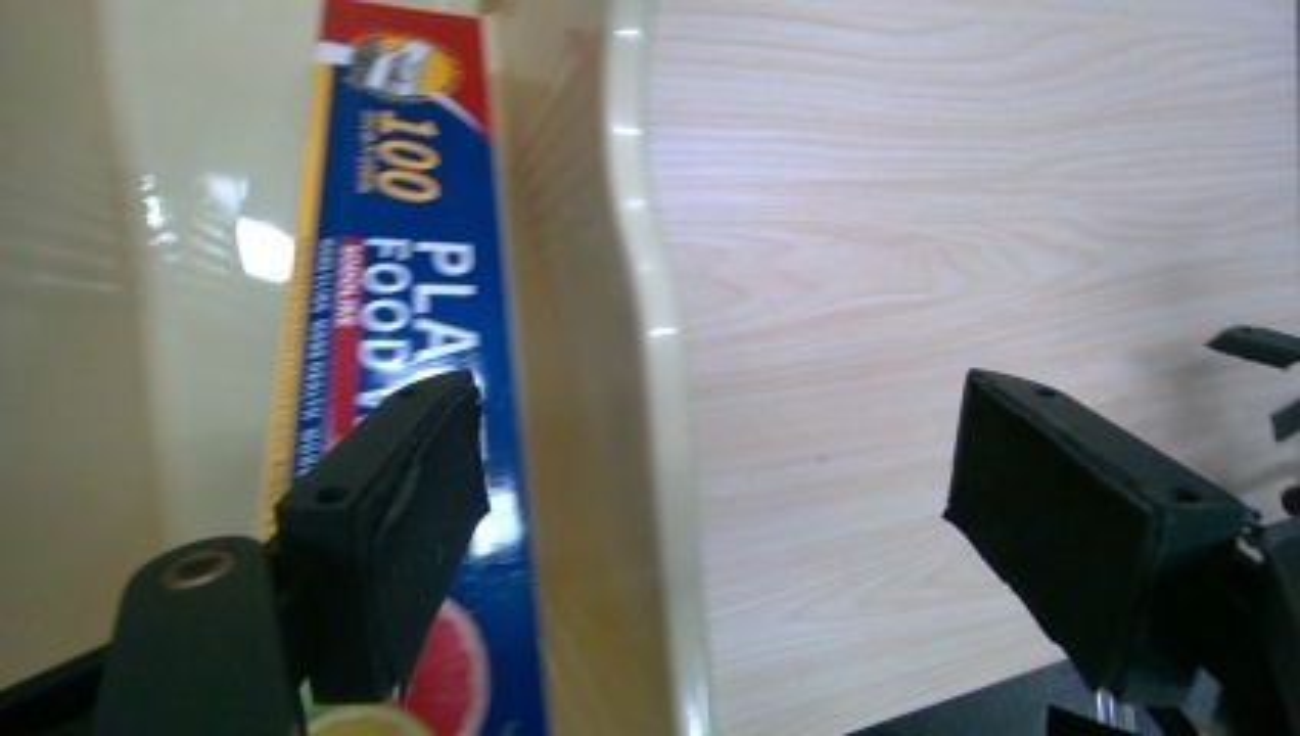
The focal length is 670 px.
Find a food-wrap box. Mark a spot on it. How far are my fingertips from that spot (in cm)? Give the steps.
Where the fingertips would meet: pixel (707, 412), depth ≈ 11.4 cm
Food-wrap box: pixel (415, 262), depth ≈ 16.9 cm
Forward = object depth − fingertip depth = 16.9 − 11.4 = 5.5 cm
Right of the fingertips ≈ -6.9 cm
Down from the fingertips ≈ -3.5 cm
Total distance = √(forward² + right² + down²) = √(5.5² + (-6.9)² + (-3.5)²) = 9.5 cm
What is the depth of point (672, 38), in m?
0.30
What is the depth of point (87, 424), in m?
0.20
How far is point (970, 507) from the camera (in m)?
0.10
